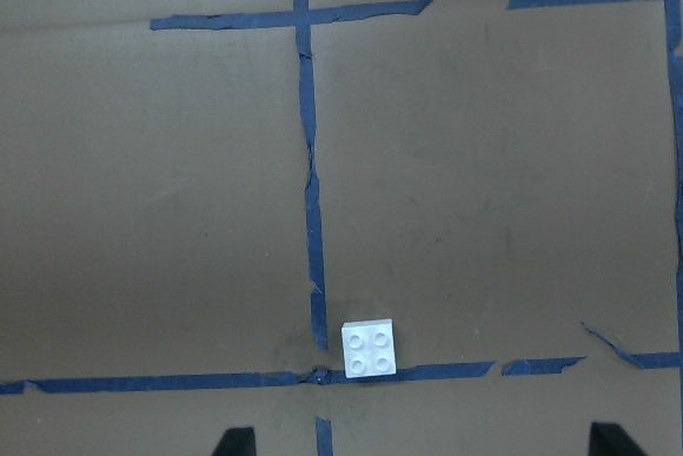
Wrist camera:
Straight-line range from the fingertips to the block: 7.3 inches.
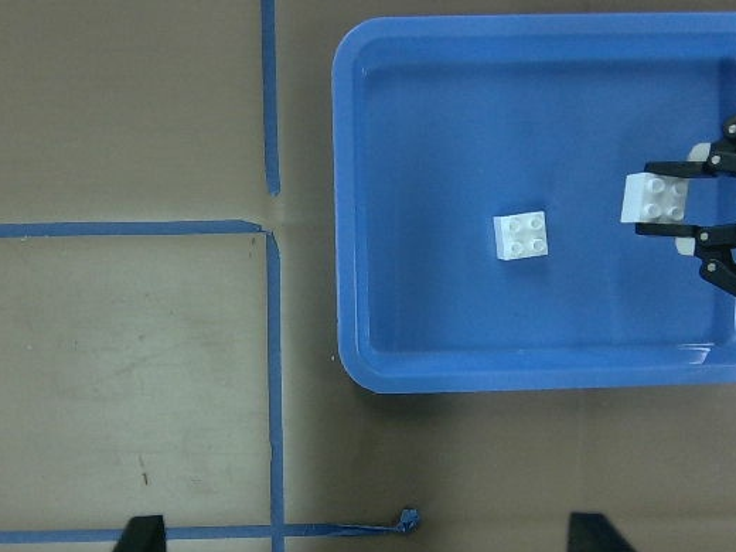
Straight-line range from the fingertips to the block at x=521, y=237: 14.1 inches.
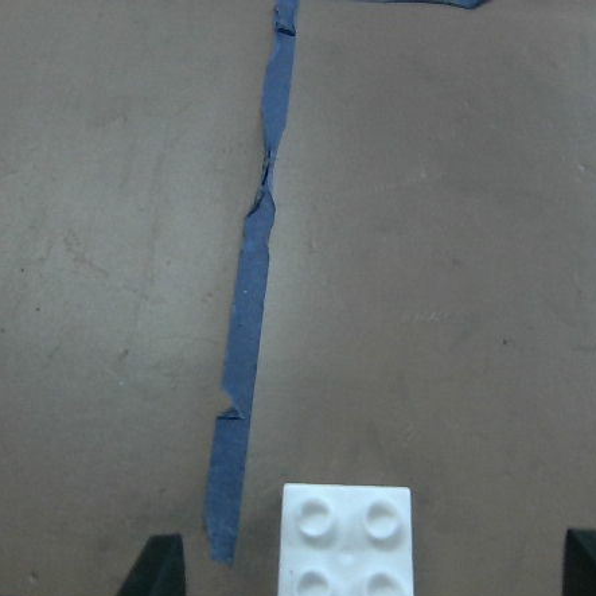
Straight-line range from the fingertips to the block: 0.6 inches.
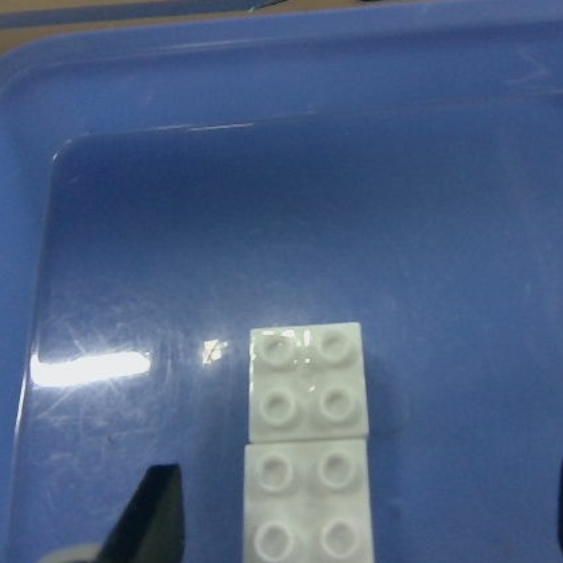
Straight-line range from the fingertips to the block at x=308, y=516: 0.7 inches.
